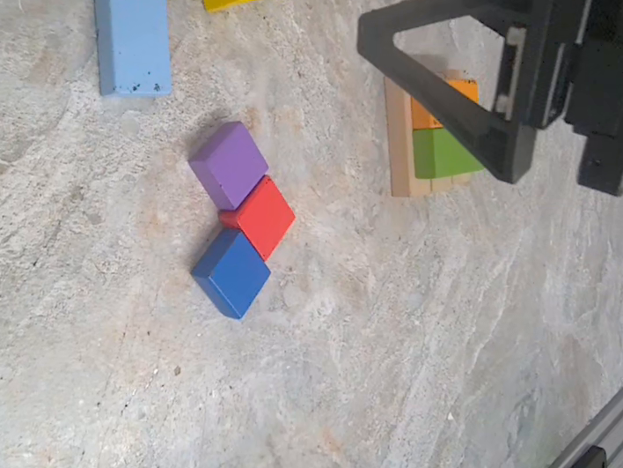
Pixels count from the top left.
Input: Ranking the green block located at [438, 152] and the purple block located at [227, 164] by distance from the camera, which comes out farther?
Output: the green block
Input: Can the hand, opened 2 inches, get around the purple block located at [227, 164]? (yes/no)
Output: yes
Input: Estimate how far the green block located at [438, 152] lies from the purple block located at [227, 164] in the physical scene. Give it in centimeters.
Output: 16.2 centimeters
